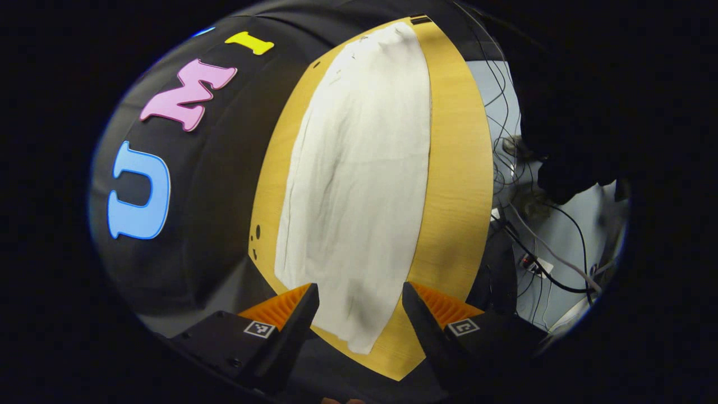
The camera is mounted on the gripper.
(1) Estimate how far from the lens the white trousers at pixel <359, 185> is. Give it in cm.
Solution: 24.6 cm
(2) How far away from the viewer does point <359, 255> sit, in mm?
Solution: 226 mm
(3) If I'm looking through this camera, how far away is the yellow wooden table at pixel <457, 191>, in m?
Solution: 0.157 m
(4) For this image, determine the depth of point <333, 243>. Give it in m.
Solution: 0.266 m
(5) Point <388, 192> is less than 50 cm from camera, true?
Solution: yep
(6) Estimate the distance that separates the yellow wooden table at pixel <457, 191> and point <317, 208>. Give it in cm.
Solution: 22.7 cm
